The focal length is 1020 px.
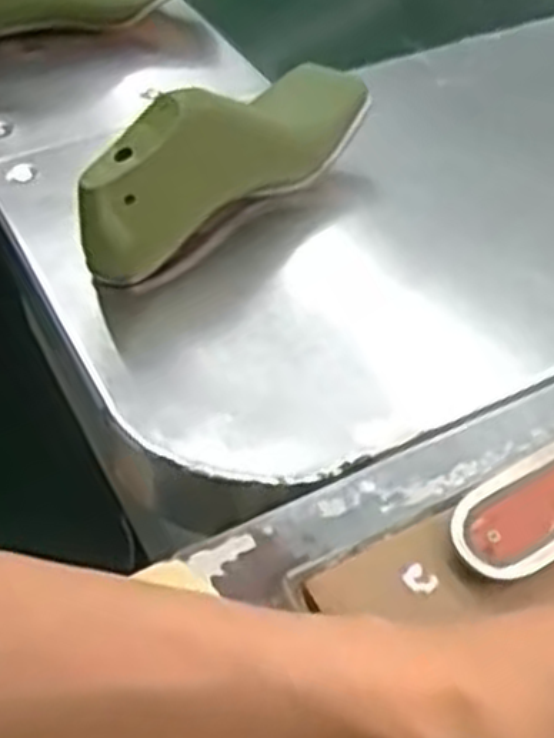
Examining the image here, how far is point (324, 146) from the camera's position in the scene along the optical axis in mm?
705

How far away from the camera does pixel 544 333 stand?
0.597 metres

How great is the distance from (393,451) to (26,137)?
1.407ft

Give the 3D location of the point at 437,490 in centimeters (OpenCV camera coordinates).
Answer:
(8.0, 6.0, 50.6)

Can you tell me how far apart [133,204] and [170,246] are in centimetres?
4.6

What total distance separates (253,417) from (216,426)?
0.066ft

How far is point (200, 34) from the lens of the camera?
942 millimetres

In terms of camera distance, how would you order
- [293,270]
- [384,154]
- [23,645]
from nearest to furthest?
1. [23,645]
2. [293,270]
3. [384,154]

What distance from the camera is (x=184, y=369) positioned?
60.1 centimetres

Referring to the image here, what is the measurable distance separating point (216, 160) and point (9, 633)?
0.400 metres

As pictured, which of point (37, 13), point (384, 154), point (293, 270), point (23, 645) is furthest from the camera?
point (37, 13)

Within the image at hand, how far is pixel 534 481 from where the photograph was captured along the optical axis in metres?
0.470

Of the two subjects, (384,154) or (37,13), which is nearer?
(384,154)

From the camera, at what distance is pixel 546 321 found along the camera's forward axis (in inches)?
23.85

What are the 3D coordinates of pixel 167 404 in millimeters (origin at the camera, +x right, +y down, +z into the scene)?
(-58, 18, 571)

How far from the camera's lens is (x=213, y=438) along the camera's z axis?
0.546 m

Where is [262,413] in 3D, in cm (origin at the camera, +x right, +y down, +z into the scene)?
(-0.7, 2.3, 55.9)

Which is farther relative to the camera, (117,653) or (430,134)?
(430,134)

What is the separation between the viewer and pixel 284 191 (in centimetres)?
71.8

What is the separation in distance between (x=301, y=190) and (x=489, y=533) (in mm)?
340

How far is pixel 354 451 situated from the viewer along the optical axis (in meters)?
0.534

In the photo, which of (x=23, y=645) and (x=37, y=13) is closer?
(x=23, y=645)

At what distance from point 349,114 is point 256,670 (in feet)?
1.632
